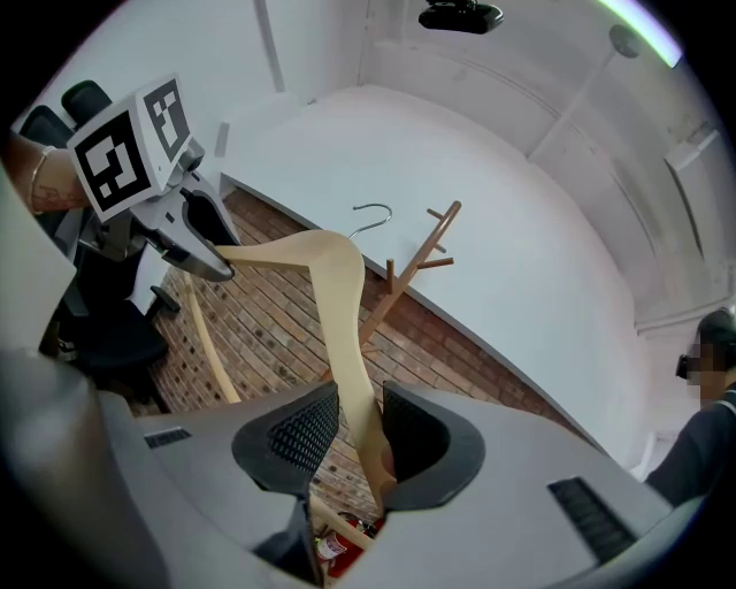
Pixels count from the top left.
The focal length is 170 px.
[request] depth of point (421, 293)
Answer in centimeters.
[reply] 61.8cm
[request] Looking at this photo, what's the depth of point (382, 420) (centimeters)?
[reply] 9.7cm
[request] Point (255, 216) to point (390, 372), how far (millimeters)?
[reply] 1095mm
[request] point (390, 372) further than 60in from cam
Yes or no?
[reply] no
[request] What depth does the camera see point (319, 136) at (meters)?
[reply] 0.848m
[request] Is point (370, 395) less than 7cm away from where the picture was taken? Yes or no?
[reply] no
